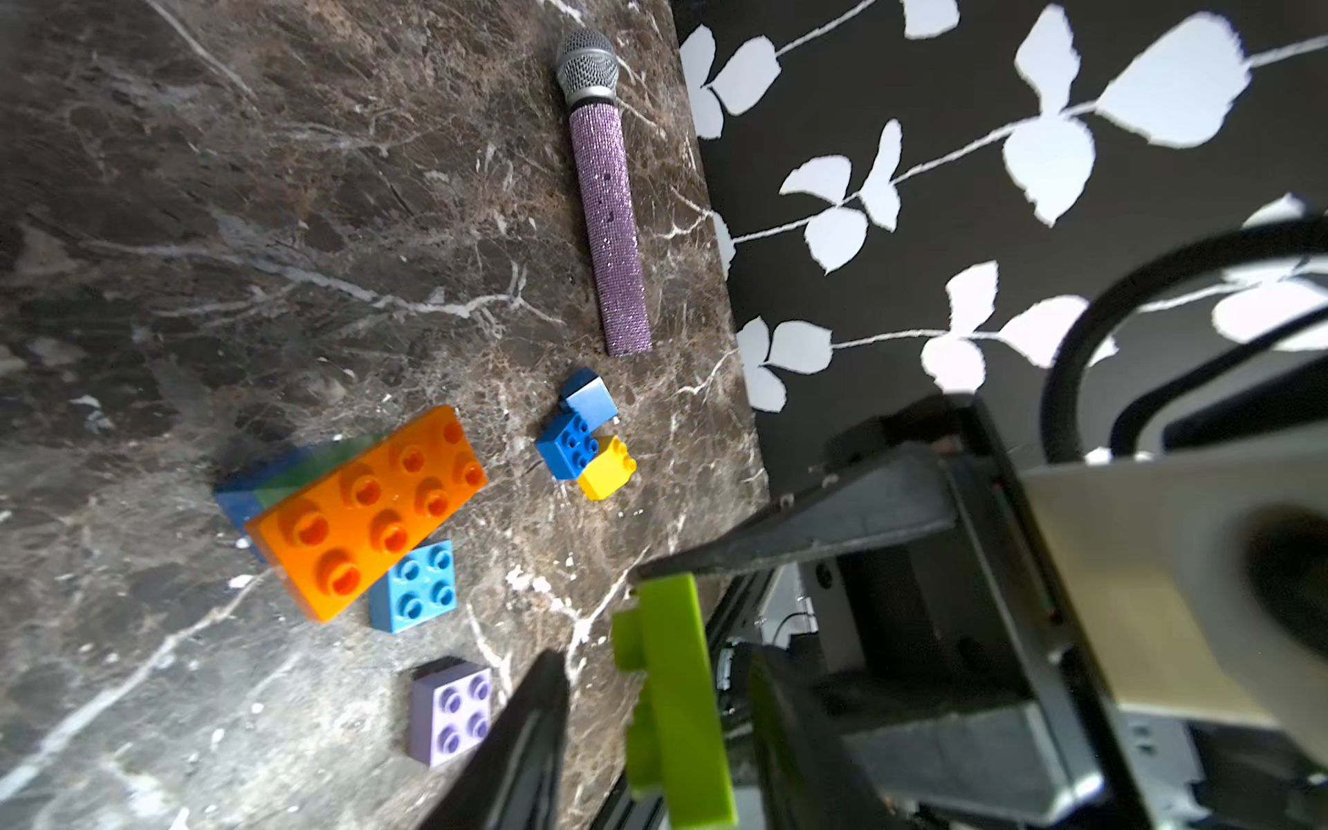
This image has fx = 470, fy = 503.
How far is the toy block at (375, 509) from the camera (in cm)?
13.4
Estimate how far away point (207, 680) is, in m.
0.168
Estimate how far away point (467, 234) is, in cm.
28.7
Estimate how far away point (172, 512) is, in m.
0.165
